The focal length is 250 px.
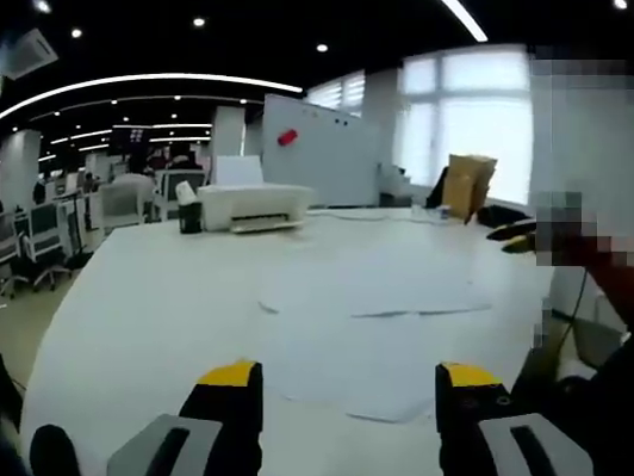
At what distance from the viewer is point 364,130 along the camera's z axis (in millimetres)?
1554

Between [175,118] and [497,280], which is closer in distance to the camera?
[497,280]

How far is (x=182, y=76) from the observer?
2.946m

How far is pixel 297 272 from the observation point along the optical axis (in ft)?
1.723

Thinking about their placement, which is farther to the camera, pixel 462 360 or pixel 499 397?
pixel 462 360

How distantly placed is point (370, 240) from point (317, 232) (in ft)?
0.616

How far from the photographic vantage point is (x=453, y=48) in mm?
1989

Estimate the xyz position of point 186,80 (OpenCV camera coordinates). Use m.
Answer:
(-2.590, -3.010, 3.646)

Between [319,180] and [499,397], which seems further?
[319,180]

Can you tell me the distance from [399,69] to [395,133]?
0.946 m

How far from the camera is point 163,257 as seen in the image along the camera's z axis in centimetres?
56.4

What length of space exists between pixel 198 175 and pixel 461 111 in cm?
273.0

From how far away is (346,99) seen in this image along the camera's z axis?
358.3cm

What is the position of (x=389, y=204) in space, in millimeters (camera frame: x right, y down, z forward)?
(702, -332, 2379)

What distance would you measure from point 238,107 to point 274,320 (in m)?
6.225

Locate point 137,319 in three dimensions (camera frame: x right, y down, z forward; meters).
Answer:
(-0.282, 0.119, 0.300)

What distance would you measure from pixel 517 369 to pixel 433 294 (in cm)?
23.7

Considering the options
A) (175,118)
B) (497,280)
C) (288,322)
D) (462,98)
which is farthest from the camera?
(175,118)

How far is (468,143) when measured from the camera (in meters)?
2.133

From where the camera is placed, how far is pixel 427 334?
1.027ft

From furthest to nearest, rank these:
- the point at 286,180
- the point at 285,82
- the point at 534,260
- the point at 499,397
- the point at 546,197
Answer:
the point at 285,82, the point at 546,197, the point at 286,180, the point at 534,260, the point at 499,397

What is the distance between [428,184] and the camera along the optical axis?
259.4 centimetres

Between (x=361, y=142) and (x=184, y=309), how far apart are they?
1508mm
